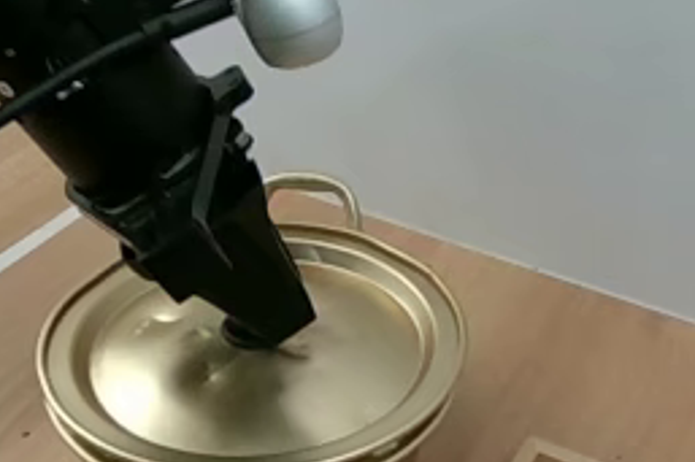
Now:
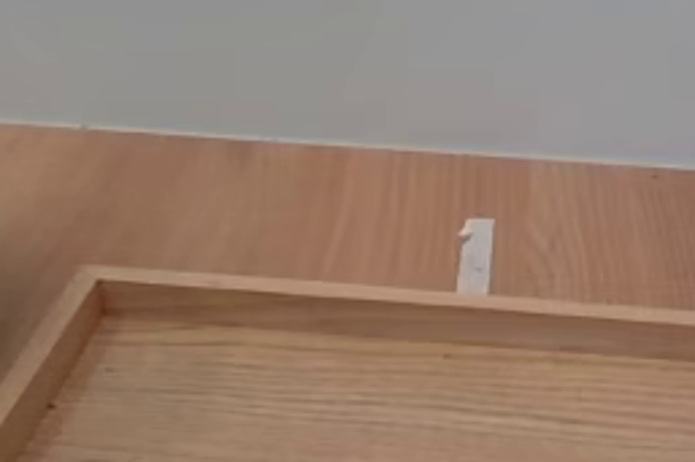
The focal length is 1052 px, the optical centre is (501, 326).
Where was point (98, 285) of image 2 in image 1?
[538, 457]
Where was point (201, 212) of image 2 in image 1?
[614, 380]
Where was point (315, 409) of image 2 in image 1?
out of view
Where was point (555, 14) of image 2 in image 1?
out of view
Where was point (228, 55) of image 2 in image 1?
[664, 249]
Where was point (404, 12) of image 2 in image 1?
out of view
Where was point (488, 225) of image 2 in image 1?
out of view
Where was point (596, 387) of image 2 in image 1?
out of view
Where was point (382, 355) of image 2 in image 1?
out of view
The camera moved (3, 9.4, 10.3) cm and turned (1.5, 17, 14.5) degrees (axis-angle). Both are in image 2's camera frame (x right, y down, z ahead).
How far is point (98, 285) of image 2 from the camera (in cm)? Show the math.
Same point in image 1: (538, 457)
Lens distortion: small
With the camera's turn undone = (538, 457) rotated by (-1.5, -17, -14.5) degrees = (259, 516)
Shift in y = 516 − 285 = 231 px
Pixels from centre = 516 − 326 = 190 px
Depth = (focal length × move down − pixels from centre × move ahead) / shift = (1052 × 9.4 − 190 × 10.3) / 231 = (9888.8 − 1957) / 231 = 7931.8 / 231 = 34.3 cm
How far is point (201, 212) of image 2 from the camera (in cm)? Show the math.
Same point in image 1: (614, 380)
Lens distortion: small
With the camera's turn undone = (614, 380) rotated by (-1.5, -17, -14.5) degrees = (316, 418)
Shift in y = 418 − 212 = 206 px
Pixels from centre = 418 − 326 = 92 px
Depth = (focal length × move down − pixels from centre × move ahead) / shift = (1052 × 9.4 − 92 × 10.3) / 206 = (9888.8 − 947.6) / 206 = 8941.2 / 206 = 43.4 cm
